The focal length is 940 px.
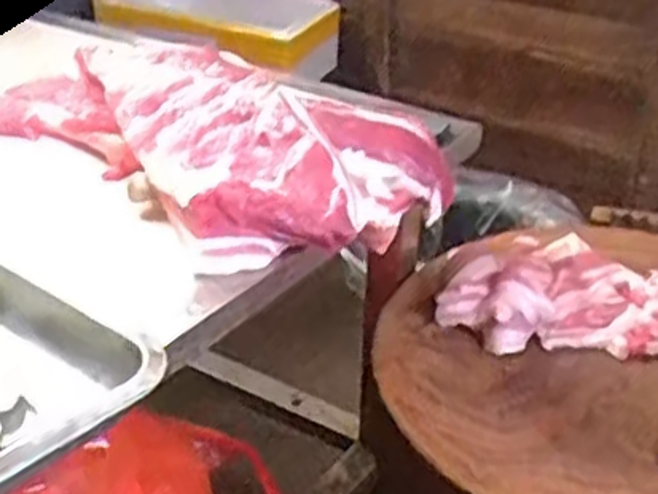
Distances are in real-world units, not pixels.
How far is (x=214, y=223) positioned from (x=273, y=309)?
682mm

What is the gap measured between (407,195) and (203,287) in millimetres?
176

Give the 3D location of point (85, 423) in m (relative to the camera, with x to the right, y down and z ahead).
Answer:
(-0.112, 0.081, 0.436)

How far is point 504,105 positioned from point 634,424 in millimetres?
784

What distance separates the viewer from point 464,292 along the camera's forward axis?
826 mm

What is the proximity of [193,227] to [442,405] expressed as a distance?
0.256m

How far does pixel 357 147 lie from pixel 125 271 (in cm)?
19.4

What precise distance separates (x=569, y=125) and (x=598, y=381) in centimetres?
67.9

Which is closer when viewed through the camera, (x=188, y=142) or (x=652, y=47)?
(x=188, y=142)

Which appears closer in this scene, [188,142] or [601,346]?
[188,142]

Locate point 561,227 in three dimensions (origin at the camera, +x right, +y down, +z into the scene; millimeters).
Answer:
(292, -25, 1175)

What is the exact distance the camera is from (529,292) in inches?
32.12

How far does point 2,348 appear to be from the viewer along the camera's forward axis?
0.533 m

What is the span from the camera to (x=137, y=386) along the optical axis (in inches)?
18.52

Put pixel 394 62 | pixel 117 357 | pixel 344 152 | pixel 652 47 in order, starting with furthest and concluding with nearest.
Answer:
1. pixel 394 62
2. pixel 652 47
3. pixel 344 152
4. pixel 117 357

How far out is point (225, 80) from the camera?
0.734m

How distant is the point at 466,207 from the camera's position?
4.099 ft

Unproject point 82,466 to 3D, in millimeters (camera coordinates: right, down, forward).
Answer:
(-174, 155, 667)

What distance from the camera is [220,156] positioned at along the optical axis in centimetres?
68.0

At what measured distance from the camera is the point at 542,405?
29.32 inches

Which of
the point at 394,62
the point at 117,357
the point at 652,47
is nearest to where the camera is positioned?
the point at 117,357

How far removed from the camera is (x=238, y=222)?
62.0cm

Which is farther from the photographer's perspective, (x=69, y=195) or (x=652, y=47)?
(x=652, y=47)
